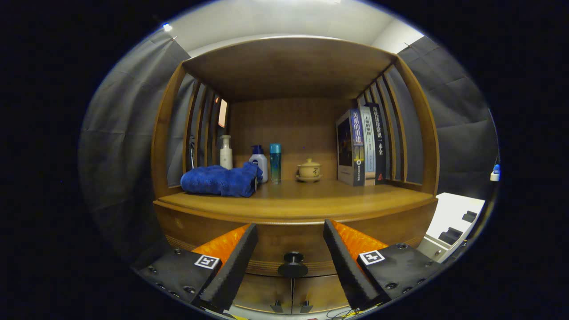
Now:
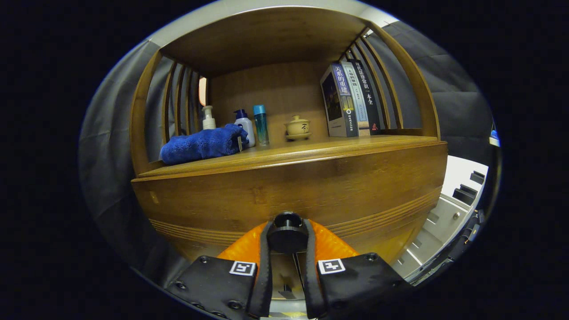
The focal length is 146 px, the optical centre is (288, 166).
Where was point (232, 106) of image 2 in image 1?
[250, 137]
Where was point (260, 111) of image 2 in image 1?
[276, 150]
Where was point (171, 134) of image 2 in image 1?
[189, 161]
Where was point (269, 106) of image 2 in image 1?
[285, 143]
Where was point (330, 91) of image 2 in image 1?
[344, 136]
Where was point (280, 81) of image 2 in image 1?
[299, 117]
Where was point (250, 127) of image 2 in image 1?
[264, 164]
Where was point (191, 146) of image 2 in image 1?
[212, 183]
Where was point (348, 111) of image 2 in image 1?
[358, 162]
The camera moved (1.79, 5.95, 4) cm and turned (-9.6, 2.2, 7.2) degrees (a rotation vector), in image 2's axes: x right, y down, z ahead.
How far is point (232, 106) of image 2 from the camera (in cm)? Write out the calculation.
In image 1: (250, 137)
Lens distortion: too large to triangulate
Depth by eye ≈ 47.8 cm
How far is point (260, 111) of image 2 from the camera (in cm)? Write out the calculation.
In image 1: (276, 150)
Lens distortion: too large to triangulate
Depth by eye ≈ 41.1 cm
